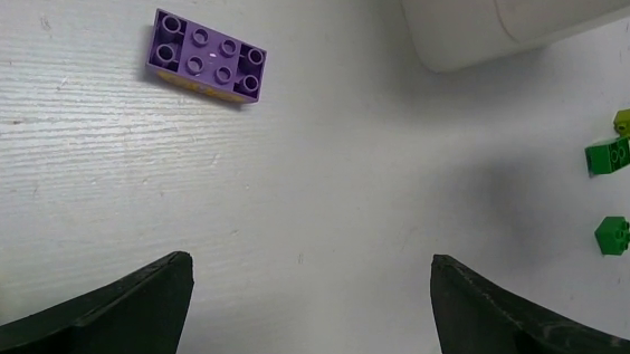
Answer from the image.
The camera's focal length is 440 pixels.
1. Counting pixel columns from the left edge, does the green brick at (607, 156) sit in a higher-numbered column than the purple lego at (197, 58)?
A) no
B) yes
B) yes
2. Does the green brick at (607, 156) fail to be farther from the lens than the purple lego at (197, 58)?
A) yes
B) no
B) no
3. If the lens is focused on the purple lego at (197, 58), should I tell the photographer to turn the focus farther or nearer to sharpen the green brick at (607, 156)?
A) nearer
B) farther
B) farther
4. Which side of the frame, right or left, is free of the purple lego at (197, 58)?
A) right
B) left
A) right
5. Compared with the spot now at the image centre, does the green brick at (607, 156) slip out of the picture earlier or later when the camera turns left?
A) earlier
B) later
A) earlier
